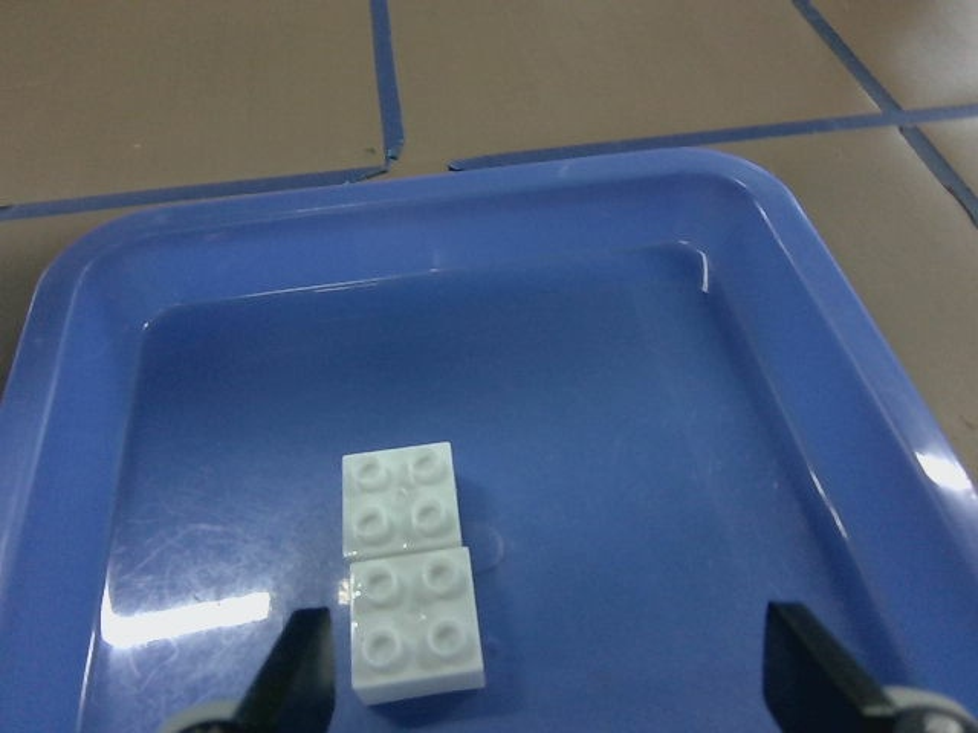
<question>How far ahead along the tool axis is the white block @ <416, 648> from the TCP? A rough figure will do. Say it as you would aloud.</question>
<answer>two centimetres</answer>
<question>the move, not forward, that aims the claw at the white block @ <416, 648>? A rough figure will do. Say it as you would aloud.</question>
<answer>three centimetres to the left; two centimetres down</answer>
